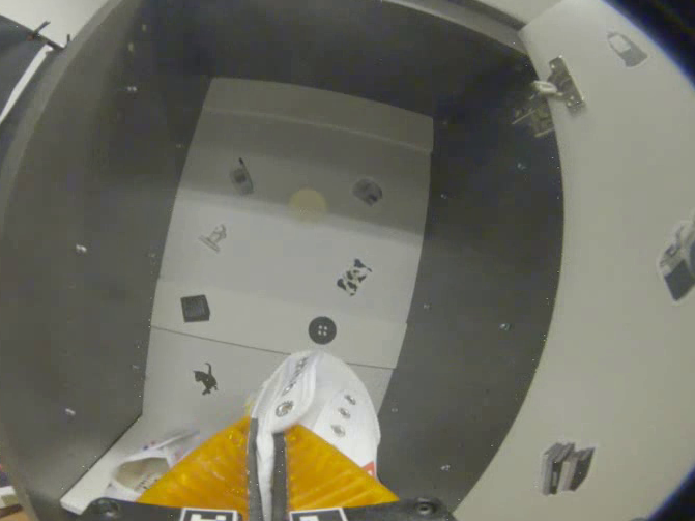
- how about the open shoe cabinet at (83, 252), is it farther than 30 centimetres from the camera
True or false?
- false
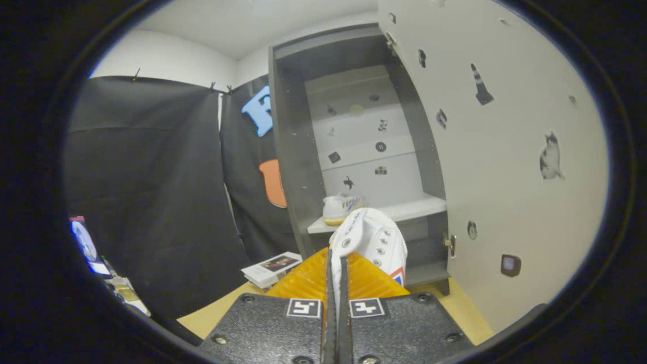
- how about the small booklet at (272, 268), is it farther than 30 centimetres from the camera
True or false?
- true
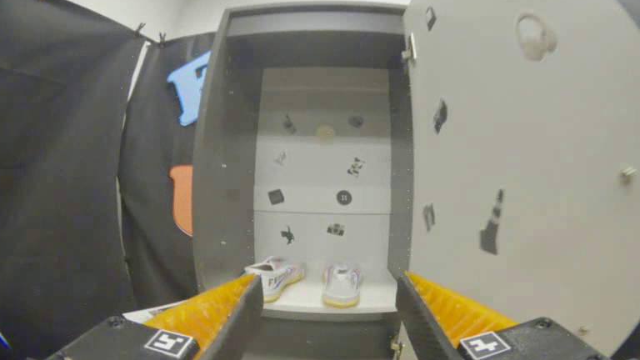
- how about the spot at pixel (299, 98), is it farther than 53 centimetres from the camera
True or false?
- true
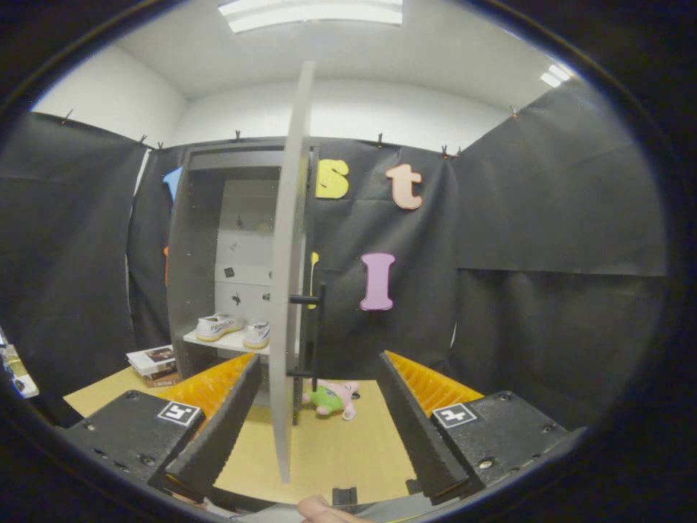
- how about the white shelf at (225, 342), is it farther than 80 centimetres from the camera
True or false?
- false
